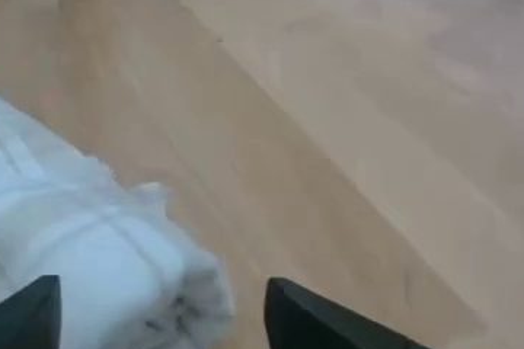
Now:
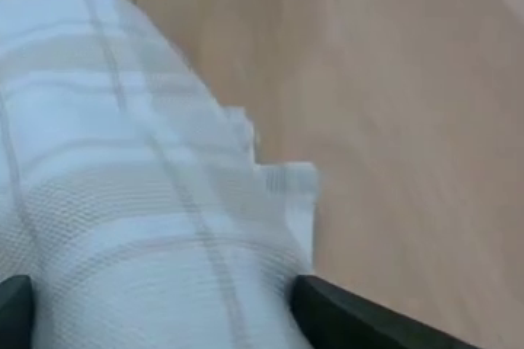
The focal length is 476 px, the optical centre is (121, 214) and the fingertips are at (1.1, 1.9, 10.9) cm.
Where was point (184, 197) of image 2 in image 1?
[83, 203]
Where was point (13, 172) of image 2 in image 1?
out of view
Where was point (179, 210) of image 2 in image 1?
[82, 210]
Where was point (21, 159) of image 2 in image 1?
out of view
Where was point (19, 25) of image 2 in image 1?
out of view
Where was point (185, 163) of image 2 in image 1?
[77, 189]
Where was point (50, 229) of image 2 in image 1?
[2, 248]
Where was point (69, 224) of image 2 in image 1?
[15, 240]
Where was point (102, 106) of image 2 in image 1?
[4, 170]
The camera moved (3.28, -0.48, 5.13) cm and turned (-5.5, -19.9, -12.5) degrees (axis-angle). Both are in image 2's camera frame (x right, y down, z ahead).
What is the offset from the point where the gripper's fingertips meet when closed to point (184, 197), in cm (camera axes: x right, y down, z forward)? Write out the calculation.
Same point in image 1: (83, 203)
Lens distortion: small
With the camera's turn undone = (83, 203) rotated by (5.5, 19.9, 12.5) degrees = (259, 166)
Parallax in x = 259 − 184 = 75 px
Pixels from centre = 259 − 121 = 138 px
Depth = (focal length × move right − pixels from centre × move ahead) ÷ parallax = (476 × 3.28 − 138 × 5.13) ÷ 75 = (1561.28 − 707.94) ÷ 75 = 853.34 ÷ 75 = 11.4 cm
Right of the camera = (x − centre x) × depth ÷ focal length = (184 − 121) × 11.4 ÷ 476 = 1.5 cm
Down from the camera = (y − centre y) × depth ÷ focal length = (197 − 214) × 11.4 ÷ 476 = -0.4 cm
Offset = (right, down, depth) − fingertips = (1.5, -0.4, 11.4) − (1.1, 1.9, 10.9) = (0.4, -2.3, 0.5) cm
Would the fingertips close on that exact spot? no
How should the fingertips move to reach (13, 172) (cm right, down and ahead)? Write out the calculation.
Same point in image 1: out of view, so can't triangulate
Depth by eye ≈ 11.5 cm
Right of the camera = (x − centre x) × depth ÷ focal length = (13 − 121) × 11.5 ÷ 476 = -2.6 cm
Down from the camera = (y − centre y) × depth ÷ focal length = (172 − 214) × 11.5 ÷ 476 = -1.0 cm
Offset = (right, down, depth) − fingertips = (-2.6, -1.0, 11.5) − (1.1, 1.9, 10.9) = (-3.7, -2.9, 0.6) cm
Would the fingertips close on that exact spot? no
